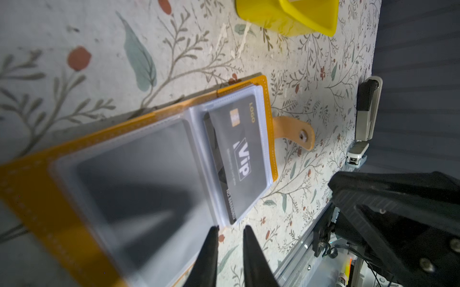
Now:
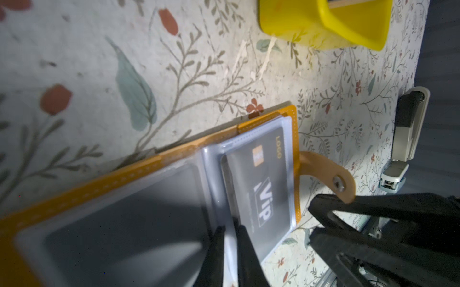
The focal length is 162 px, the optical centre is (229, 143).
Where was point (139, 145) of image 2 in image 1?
[143, 103]
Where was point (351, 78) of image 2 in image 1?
[315, 63]
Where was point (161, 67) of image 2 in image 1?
[159, 40]
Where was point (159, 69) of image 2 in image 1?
[158, 42]
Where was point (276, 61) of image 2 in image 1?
[251, 43]
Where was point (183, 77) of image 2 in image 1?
[176, 50]
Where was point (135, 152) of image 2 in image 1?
[140, 108]
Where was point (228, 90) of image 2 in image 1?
[213, 64]
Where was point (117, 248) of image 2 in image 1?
[131, 181]
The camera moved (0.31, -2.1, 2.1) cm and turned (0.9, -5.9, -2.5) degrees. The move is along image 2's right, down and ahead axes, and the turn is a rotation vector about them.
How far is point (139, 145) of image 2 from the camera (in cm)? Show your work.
Same point in image 1: (143, 103)
Lens distortion: small
With the camera's turn undone = (143, 103) rotated by (-0.9, 5.9, 2.5) degrees = (165, 104)
Parallax in y = 104 - 145 = -41 px
Pixels from centre = 104 - 143 = -39 px
Depth = (focal length × move down - pixels from centre × move ahead) / parallax = (162 × (-2.1) - (-39) × 2.1) / (-41) = (-340.2 - (-81.9)) / (-41) = -258.3 / (-41) = 6.3 cm
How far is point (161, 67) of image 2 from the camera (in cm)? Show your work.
Same point in image 1: (159, 40)
Lens distortion: small, but non-square pixels can throw off triangulation
Estimated depth ≈ 7.0 cm
